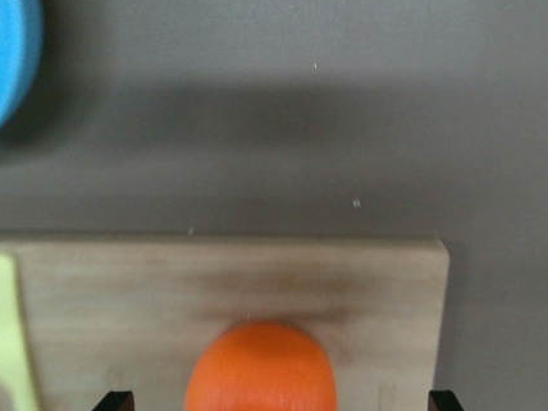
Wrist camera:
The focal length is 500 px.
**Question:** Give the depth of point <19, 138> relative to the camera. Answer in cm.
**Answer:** about 25.2 cm

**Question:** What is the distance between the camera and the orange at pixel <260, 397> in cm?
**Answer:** about 22.1 cm

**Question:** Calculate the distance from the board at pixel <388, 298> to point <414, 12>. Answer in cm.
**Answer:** about 14.3 cm

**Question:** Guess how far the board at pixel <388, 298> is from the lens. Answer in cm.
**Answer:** about 25.9 cm

